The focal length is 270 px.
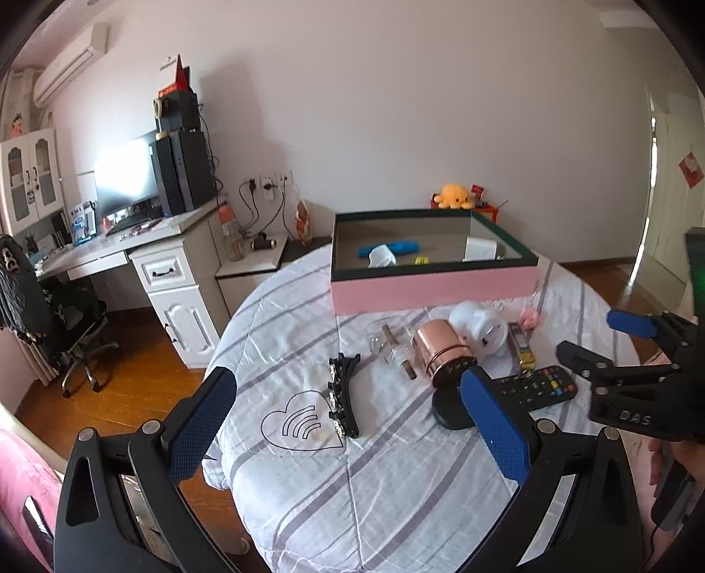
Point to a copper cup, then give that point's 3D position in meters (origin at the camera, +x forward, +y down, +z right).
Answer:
(443, 353), at (0.210, 0.052, 0.080)

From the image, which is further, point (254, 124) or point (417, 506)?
point (254, 124)

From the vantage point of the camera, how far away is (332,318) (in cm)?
32.4

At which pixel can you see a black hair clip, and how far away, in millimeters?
(341, 392), 218 millimeters

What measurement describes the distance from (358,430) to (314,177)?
1.321m

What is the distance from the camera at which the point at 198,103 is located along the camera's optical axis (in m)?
1.023

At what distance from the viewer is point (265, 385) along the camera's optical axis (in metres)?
0.238

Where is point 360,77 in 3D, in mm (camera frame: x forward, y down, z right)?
(1046, -1059, 73)

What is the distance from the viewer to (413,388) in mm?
224

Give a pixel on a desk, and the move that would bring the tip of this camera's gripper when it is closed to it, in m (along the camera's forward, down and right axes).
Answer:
(161, 233), offset (0.714, -0.251, -0.699)

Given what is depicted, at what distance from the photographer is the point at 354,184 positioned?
134.0 centimetres

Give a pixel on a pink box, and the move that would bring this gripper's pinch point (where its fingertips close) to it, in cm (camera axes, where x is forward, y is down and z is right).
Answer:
[434, 287], offset (18.3, -3.8, 10.6)

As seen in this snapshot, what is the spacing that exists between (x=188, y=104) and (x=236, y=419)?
134.1cm

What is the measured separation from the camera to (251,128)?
3.735 feet

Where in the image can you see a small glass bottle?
[396,353]

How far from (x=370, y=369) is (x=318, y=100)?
1330 mm

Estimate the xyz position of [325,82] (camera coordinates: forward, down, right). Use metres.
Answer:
(1.050, -1.026, -0.100)

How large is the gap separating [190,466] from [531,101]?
1.983 m

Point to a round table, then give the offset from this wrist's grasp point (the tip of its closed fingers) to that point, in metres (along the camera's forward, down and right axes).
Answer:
(352,485), offset (0.022, 0.100, 0.005)

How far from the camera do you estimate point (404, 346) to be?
0.249 m

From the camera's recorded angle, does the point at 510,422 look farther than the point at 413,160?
No

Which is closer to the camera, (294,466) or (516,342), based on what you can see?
(294,466)

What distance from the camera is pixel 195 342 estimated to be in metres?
1.119
